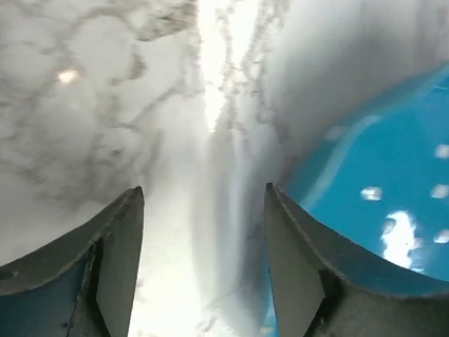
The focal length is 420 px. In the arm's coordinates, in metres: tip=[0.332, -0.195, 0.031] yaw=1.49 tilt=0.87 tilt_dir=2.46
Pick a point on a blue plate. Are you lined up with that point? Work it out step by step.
Blue plate: pixel (394, 176)
Going straight down, the gripper lands at: (175, 185)
Error right in the picture: about 0.121 m
Error up in the picture: about -0.012 m (as if seen from straight overhead; perspective puts the point's pixel above the landing spot)
Picture right, in the arm's axes = (cos(yaw), sin(yaw)) = (cos(1.49), sin(1.49)) = (0.081, 0.997)
Picture up, in the arm's axes = (-sin(yaw), cos(yaw)) = (-0.997, 0.081)
Move = error right * picture right + error up * picture up = 0.121 * (0.081, 0.997) + (-0.012) * (-0.997, 0.081) = (0.022, 0.120) m
Target = tip + move = (0.332, -0.195) + (0.022, 0.120) = (0.354, -0.075) m
Length of the move = sqrt(0.022^2 + 0.120^2) = 0.122 m
Lined up (within 0.02 m)? 0.122 >= 0.02, so no
